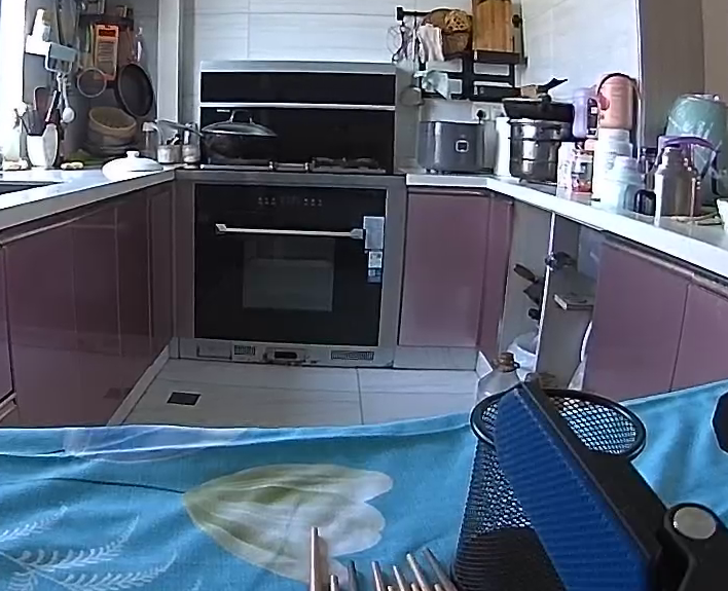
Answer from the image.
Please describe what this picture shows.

The picture shows a kitchen with glossy purplish cabinets and a built-in oven, viewed across a blue patterned cloth with a black mesh holder in the foreground.

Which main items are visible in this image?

Oven, pans, cabinets, bottles, patterned cloth, mesh holder

How far is the blue floral cloth at (81, 578) from me, looking through this camera? A rough figure will do.

282 millimeters

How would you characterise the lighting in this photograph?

The scene is brightly lit, with strong light entering from the left side.

